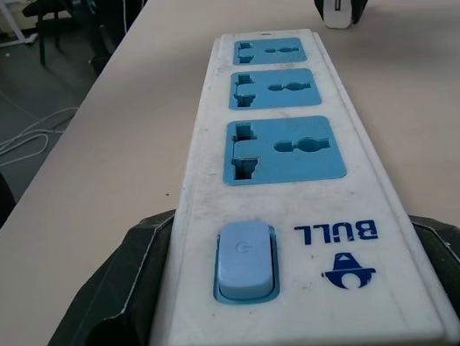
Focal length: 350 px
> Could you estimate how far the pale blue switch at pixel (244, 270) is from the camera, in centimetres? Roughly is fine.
About 7 centimetres.
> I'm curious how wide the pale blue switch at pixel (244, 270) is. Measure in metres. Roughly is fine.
About 0.01 metres.
